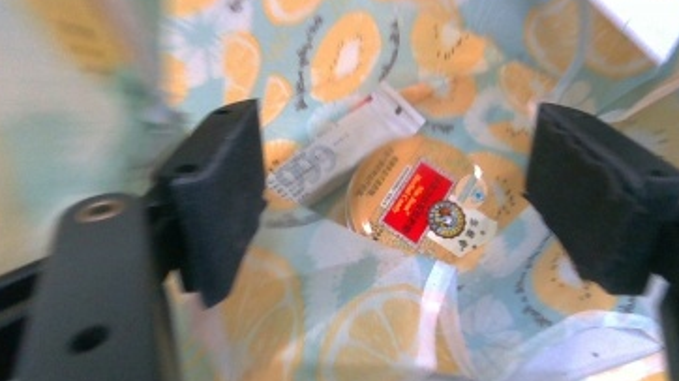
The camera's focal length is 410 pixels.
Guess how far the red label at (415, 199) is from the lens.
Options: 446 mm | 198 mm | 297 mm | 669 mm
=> 198 mm
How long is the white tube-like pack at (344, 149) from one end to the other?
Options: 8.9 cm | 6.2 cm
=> 8.9 cm
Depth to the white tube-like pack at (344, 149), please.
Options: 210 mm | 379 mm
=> 210 mm
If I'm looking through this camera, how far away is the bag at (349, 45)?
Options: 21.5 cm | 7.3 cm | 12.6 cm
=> 21.5 cm
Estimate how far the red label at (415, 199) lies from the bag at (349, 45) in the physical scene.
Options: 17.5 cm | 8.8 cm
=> 8.8 cm
